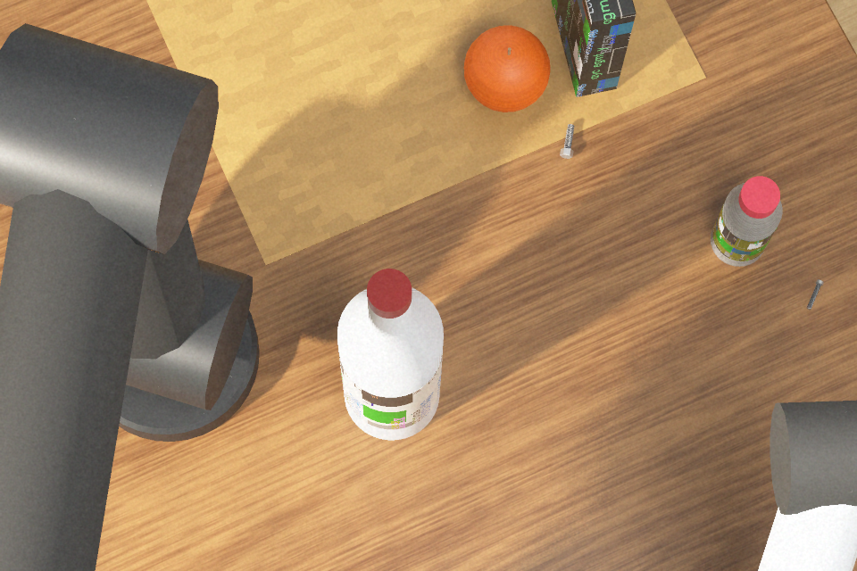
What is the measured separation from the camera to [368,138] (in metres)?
1.777

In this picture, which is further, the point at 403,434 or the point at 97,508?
the point at 403,434

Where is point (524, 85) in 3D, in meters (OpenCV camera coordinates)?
(0.077, -0.161, 1.733)

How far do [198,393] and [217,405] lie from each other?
10.2 centimetres

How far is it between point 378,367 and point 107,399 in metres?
0.302

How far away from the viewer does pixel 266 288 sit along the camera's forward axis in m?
1.742

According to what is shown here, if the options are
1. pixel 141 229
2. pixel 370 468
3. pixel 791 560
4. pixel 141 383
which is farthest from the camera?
pixel 370 468

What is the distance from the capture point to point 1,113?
1.222 m

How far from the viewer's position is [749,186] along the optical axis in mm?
1647

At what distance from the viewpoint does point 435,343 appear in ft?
5.012

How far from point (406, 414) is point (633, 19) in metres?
0.348

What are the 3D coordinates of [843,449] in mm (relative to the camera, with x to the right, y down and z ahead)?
(248, 98, 1292)

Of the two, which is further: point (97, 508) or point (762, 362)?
point (762, 362)

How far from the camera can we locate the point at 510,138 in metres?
1.779

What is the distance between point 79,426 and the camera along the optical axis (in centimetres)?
124.0

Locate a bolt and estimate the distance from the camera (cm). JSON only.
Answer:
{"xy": [567, 148], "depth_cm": 176.7}

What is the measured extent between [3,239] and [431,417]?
37.8 centimetres

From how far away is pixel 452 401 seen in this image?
1718 millimetres
